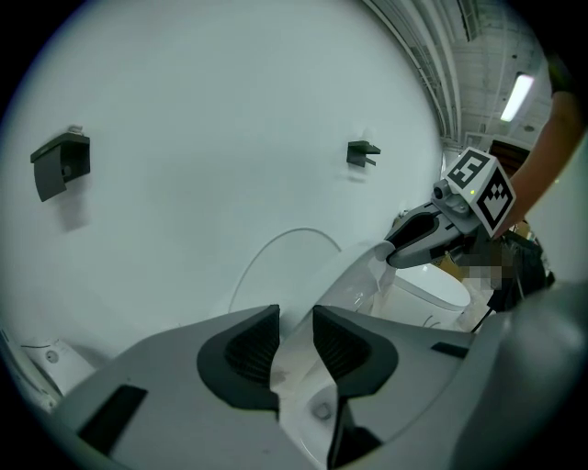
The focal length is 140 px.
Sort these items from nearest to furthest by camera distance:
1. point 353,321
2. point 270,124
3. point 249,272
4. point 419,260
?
point 353,321 → point 419,260 → point 249,272 → point 270,124

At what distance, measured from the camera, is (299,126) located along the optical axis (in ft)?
1.377

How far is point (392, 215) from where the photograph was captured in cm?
112.6

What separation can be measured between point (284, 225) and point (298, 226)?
0.068m

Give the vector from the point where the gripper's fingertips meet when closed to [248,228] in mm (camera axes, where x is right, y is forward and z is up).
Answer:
(-175, 360, 85)

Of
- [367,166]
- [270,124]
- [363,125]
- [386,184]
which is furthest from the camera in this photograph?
[386,184]

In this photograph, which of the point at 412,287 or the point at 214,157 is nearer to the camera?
the point at 214,157

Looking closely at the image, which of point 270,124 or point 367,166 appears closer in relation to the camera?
point 270,124

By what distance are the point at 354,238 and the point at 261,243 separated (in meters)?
0.625

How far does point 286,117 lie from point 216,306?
75.9 centimetres

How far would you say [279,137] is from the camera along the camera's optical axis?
1.325ft

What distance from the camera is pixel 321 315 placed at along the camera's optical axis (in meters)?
0.093

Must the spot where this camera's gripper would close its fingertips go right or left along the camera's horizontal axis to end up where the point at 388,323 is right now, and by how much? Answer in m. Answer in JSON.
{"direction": "right", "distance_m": 0.043}

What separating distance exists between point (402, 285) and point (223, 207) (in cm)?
90.4

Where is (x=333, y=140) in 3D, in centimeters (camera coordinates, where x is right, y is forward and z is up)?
(15.6, 51.9, 41.4)

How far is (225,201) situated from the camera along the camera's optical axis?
395mm

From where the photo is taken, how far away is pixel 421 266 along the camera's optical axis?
28.45 inches

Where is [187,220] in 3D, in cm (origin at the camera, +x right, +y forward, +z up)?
(-32.1, 35.0, 4.8)

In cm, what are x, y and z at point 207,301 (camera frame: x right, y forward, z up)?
(-35.4, 46.8, -25.6)

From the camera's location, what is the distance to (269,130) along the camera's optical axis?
37.8cm

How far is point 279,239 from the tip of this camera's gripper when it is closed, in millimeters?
131

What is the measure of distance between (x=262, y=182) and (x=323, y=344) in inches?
17.98

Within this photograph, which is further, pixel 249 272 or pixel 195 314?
pixel 195 314

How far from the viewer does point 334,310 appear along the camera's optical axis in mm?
94

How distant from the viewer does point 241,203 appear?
42.4 centimetres

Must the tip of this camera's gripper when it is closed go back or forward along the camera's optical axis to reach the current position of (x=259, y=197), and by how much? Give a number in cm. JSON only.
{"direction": "forward", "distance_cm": 34.2}

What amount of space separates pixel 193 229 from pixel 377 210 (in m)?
1.077
